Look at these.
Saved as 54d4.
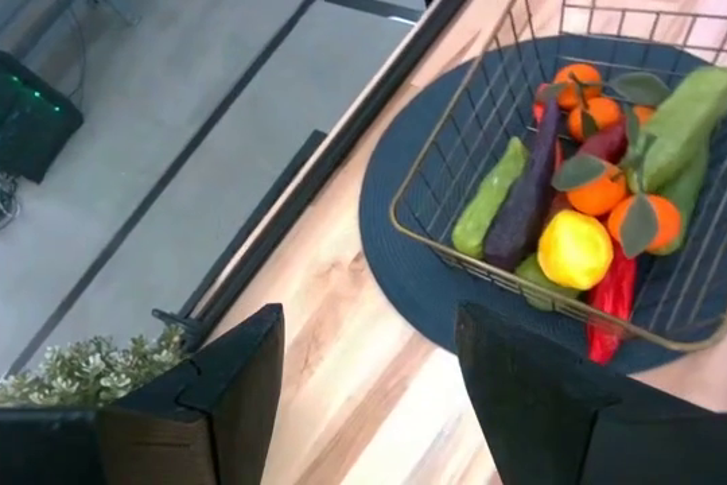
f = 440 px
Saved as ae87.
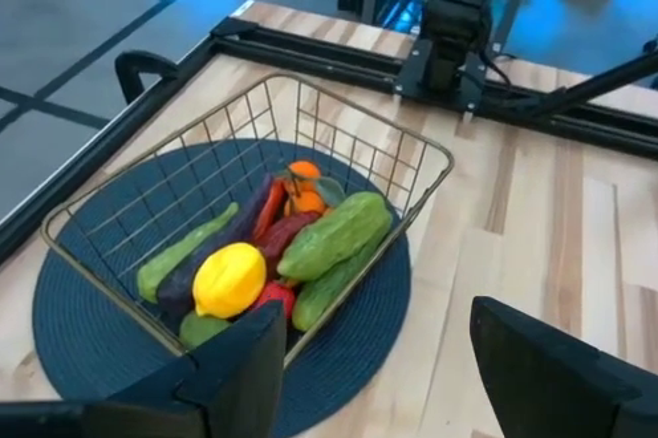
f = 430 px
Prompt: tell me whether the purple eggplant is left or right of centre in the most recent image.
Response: left

